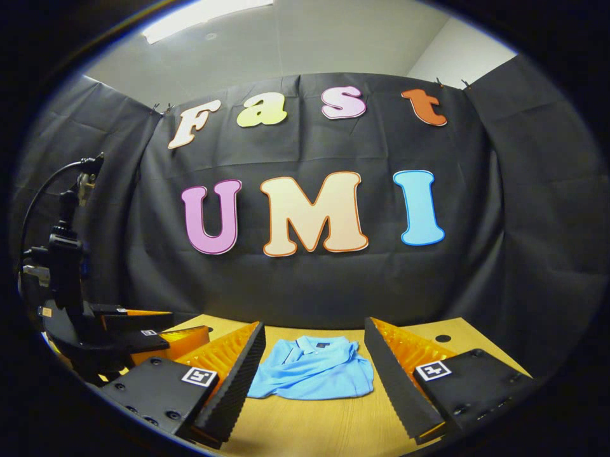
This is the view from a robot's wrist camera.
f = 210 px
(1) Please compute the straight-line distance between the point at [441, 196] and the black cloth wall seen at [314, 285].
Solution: about 23.8 in
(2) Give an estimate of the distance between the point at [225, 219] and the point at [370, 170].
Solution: about 22.3 in
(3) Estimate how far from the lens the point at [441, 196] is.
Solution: about 25.0 in
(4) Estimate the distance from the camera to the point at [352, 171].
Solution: about 27.5 in
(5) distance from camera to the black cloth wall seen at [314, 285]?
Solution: about 25.9 in
